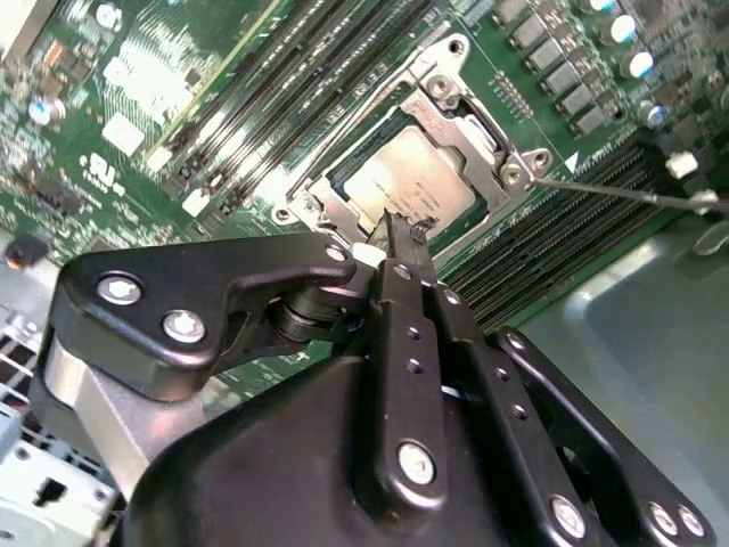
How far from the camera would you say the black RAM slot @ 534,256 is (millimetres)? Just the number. 203
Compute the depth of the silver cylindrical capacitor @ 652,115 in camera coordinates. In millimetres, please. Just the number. 166
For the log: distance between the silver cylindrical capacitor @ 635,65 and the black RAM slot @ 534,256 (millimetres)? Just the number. 82
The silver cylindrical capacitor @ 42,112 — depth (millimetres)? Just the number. 167
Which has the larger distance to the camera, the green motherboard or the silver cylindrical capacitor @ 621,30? green motherboard
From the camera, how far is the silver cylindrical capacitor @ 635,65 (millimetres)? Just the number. 159
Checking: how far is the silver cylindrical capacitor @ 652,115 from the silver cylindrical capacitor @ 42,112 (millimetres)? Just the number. 228
